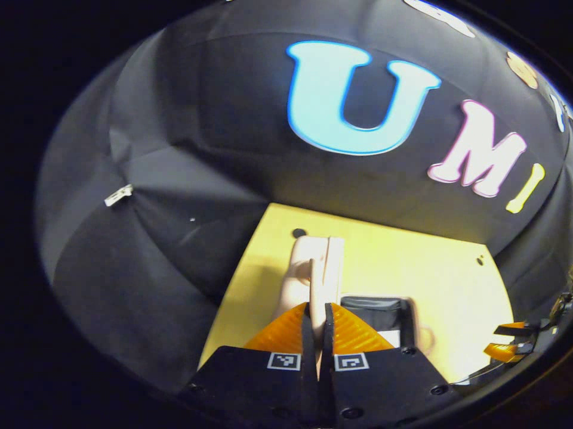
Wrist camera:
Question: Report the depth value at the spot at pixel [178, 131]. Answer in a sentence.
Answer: The estimated depth of the spot at pixel [178, 131] from the camera is 36 cm.

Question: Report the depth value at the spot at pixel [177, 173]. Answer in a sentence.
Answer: The estimated depth of the spot at pixel [177, 173] from the camera is 43 cm.

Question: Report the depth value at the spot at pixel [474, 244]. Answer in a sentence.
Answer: The estimated depth of the spot at pixel [474, 244] from the camera is 47 cm.

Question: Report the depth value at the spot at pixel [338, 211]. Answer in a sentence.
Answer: The estimated depth of the spot at pixel [338, 211] from the camera is 52 cm.

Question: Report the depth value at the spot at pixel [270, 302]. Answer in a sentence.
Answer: The estimated depth of the spot at pixel [270, 302] from the camera is 35 cm.

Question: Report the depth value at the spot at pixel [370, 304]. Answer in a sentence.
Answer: The estimated depth of the spot at pixel [370, 304] from the camera is 32 cm.

